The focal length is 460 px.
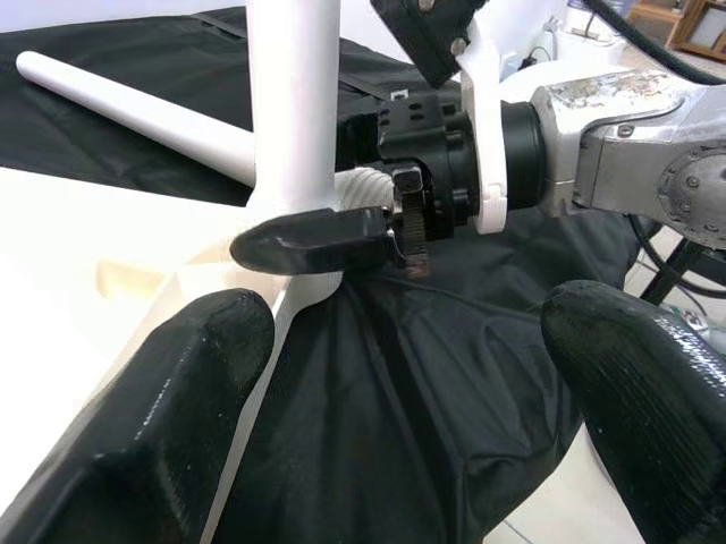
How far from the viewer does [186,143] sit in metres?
0.253

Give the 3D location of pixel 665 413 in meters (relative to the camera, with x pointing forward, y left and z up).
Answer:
(0.062, -0.041, -0.019)

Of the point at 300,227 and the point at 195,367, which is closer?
the point at 195,367

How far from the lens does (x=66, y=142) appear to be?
10.13 inches

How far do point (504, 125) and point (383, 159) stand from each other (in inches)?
1.86

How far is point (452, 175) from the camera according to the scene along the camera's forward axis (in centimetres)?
16.7

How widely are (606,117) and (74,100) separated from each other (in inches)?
11.69

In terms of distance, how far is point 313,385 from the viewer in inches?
6.63

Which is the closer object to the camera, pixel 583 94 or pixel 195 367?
pixel 195 367

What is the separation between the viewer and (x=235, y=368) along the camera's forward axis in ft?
0.264

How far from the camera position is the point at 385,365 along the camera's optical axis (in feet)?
0.584

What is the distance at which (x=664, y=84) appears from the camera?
0.546 feet

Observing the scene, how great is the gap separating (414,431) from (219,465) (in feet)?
0.326

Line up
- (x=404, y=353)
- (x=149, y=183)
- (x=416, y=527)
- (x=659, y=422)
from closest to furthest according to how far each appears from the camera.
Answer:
(x=659, y=422) < (x=416, y=527) < (x=404, y=353) < (x=149, y=183)

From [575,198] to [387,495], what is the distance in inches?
5.20

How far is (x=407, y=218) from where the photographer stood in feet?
0.520

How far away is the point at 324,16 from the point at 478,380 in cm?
14.0

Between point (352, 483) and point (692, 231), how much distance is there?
0.494 ft

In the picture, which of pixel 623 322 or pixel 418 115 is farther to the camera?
pixel 418 115

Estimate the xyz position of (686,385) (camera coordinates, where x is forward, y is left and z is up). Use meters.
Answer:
(0.060, -0.042, -0.015)

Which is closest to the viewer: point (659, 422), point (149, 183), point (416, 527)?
point (659, 422)

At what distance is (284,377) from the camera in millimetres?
170

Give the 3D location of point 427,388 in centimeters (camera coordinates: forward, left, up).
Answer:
(17.4, -2.3, -4.3)
